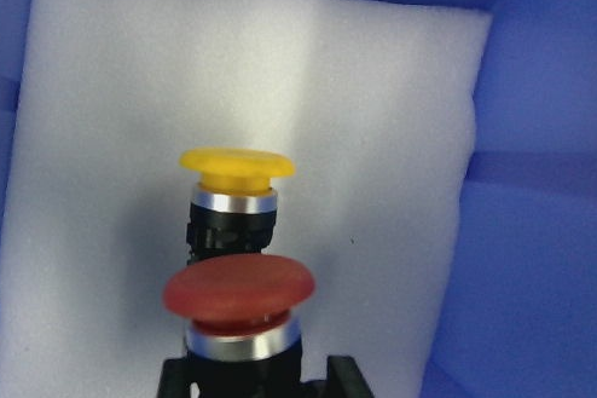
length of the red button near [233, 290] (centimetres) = 4.1
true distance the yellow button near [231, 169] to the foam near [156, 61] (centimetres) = 6.0
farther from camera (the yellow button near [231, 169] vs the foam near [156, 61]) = foam
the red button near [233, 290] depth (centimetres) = 14.8
